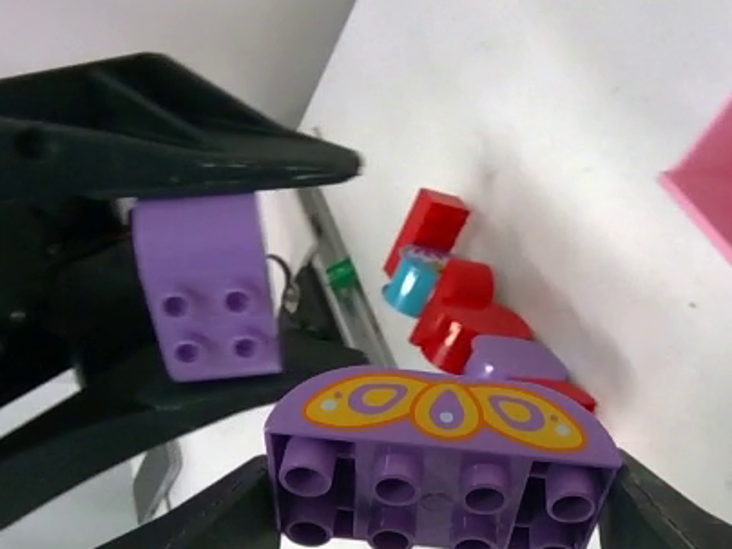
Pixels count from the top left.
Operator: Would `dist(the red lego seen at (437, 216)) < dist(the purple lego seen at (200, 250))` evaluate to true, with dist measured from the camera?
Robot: no
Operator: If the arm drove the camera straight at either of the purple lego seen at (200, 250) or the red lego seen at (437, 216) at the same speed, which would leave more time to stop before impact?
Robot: the red lego
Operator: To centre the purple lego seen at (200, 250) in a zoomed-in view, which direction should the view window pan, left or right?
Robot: left
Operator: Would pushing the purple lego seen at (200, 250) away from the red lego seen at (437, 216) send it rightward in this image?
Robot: no
